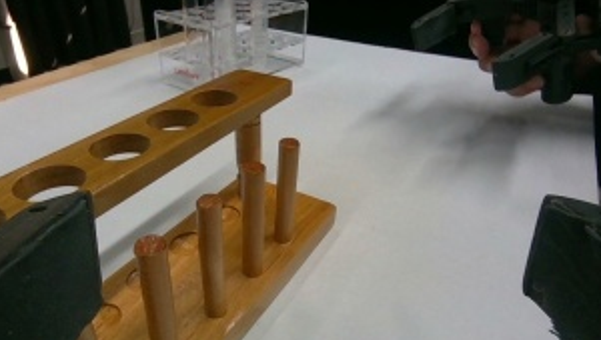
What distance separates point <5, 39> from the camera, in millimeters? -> 1545 millimeters.
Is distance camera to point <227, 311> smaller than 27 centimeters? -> Yes.
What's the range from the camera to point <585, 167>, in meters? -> 0.352 meters.
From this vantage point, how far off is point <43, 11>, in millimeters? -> 2101 millimeters.
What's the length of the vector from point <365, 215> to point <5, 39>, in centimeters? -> 177.3 centimeters.
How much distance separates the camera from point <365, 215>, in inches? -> 11.0 inches.
